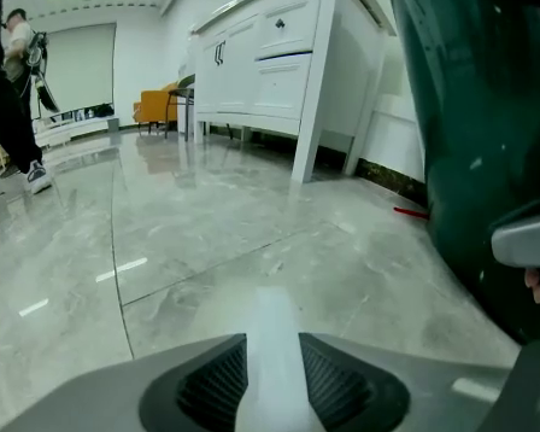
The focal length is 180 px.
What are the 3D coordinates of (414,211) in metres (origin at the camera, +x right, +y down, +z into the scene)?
(0.511, -0.030, 0.550)

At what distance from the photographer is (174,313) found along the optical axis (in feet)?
0.545

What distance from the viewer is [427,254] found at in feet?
1.094

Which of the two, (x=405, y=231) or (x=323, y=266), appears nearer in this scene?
(x=323, y=266)

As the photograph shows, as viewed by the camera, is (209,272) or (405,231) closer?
(209,272)

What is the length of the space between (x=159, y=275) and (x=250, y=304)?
125 millimetres

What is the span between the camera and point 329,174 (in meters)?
0.825

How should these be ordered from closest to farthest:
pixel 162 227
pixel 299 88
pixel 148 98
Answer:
pixel 162 227 < pixel 299 88 < pixel 148 98

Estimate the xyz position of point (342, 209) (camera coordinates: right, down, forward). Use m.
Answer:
(0.197, -0.021, 0.474)

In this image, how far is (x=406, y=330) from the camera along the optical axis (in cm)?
16.8

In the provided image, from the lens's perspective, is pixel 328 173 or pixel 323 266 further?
pixel 328 173

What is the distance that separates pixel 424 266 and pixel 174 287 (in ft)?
1.462

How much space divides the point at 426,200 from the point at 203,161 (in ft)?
3.256

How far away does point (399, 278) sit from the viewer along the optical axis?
0.255m

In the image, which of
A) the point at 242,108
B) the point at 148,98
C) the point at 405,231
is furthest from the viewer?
the point at 148,98

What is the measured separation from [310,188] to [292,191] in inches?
3.19

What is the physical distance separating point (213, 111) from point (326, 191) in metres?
0.781

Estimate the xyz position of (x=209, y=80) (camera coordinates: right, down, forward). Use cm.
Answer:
(-33.7, -77.1, 90.3)

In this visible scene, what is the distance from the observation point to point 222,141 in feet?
4.478

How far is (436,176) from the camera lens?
310 millimetres

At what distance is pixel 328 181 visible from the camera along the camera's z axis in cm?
70.3

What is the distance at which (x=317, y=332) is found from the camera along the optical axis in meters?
0.166

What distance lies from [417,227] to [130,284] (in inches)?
26.71
